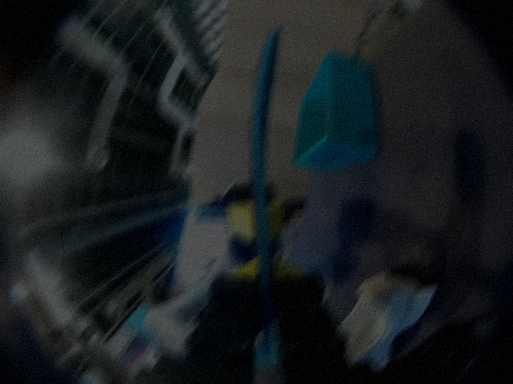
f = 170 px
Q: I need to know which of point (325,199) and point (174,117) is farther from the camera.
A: point (174,117)
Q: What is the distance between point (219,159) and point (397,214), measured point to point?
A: 1832 mm
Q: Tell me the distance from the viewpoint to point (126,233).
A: 3413 mm
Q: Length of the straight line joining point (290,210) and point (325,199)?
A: 467 mm
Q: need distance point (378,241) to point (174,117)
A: 5460 mm
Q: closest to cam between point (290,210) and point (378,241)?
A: point (290,210)
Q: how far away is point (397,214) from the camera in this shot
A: 250 mm
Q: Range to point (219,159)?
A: 1839 mm
